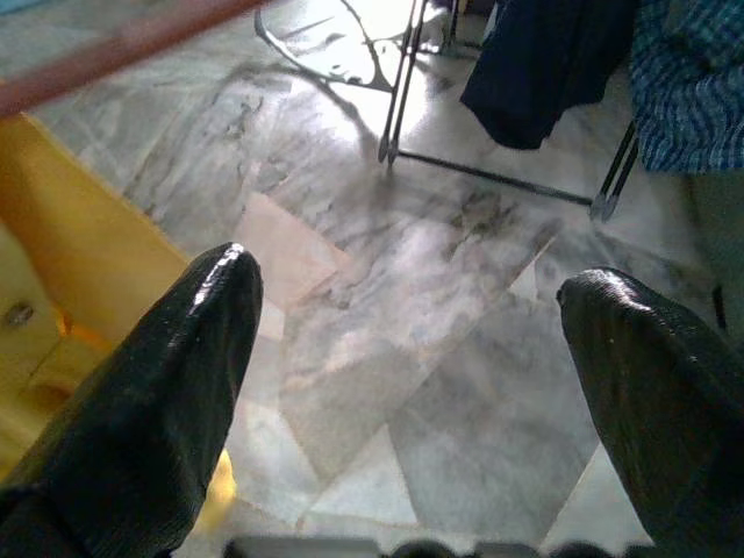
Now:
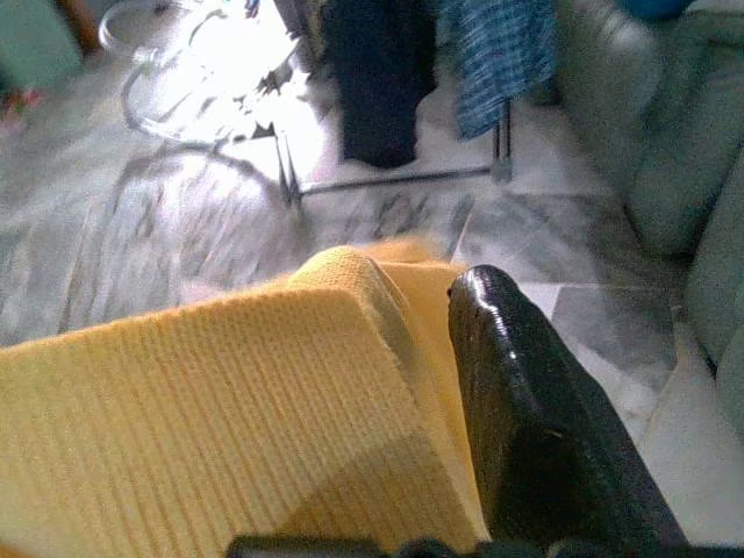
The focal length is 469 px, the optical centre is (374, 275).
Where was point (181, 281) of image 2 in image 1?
[253, 191]
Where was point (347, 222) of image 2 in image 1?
[430, 198]
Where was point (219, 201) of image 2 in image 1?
[314, 131]
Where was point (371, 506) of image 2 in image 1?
out of view
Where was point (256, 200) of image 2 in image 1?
[349, 144]
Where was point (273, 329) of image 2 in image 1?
out of view
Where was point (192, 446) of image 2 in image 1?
out of view
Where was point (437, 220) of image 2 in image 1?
[520, 230]
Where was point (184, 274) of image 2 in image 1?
[258, 186]
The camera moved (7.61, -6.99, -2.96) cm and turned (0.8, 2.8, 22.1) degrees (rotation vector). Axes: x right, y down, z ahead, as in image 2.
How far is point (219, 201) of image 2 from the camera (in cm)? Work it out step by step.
In image 1: (314, 131)
Lens distortion: small
Without the rotation = (314, 131) rotated by (-0.8, -2.8, -22.1) degrees = (242, 174)
Parallax in y = 174 - 201 = -27 px
Pixels from centre = 174 - 275 = -101 px
Depth = (focal length * move down - pixels from centre * move ahead) / parallax = (469 * (-6.99) - (-101) * (-2.96)) / (-27) = (-3278.31 - 298.96) / (-27) = -3577.27 / (-27) = 132.5 cm
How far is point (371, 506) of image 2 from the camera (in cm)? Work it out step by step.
In image 1: out of view, so can't triangulate
Depth by eye ≈ 6.8 cm
